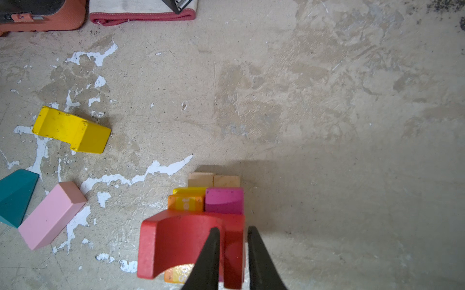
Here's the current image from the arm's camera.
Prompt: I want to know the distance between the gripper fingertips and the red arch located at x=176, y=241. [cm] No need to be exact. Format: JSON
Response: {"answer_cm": 4}

